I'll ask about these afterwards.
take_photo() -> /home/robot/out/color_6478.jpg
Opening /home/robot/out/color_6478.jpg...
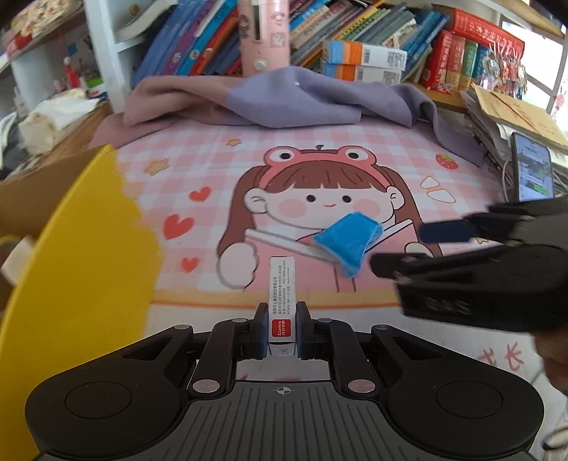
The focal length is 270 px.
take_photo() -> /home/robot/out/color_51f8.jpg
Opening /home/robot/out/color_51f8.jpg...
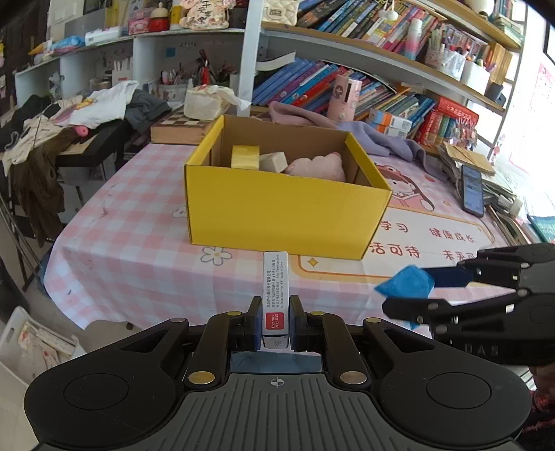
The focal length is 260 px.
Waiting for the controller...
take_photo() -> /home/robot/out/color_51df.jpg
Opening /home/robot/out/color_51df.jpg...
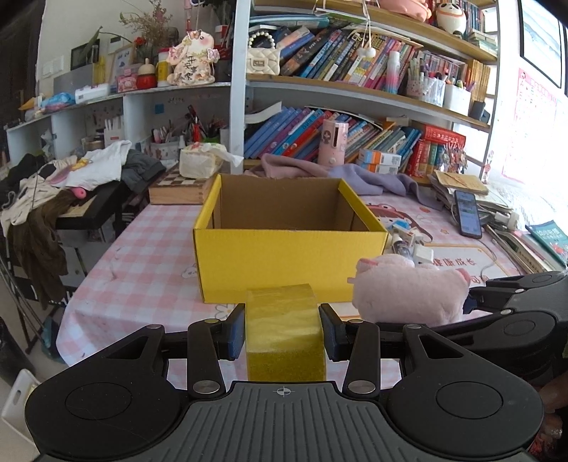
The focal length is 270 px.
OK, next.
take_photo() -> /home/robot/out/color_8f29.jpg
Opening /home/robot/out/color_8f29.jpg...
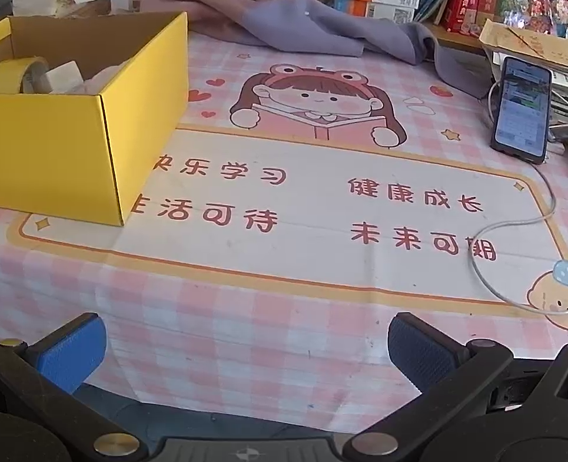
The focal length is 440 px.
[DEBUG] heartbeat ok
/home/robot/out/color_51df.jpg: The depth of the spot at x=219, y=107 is 92.2 cm.
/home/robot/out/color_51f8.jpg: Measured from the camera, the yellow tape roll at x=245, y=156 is 37.9 cm away.
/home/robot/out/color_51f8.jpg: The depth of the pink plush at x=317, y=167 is 42.0 cm.
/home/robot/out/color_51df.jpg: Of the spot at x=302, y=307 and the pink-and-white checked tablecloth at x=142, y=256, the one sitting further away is the pink-and-white checked tablecloth at x=142, y=256.
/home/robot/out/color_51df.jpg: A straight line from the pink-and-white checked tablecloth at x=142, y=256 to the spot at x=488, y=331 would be 49.1 cm long.
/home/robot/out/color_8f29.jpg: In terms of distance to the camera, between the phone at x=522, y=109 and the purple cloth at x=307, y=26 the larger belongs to the purple cloth.
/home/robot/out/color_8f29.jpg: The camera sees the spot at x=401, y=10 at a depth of 70.1 cm.
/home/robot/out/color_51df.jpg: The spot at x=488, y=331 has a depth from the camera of 10.0 cm.
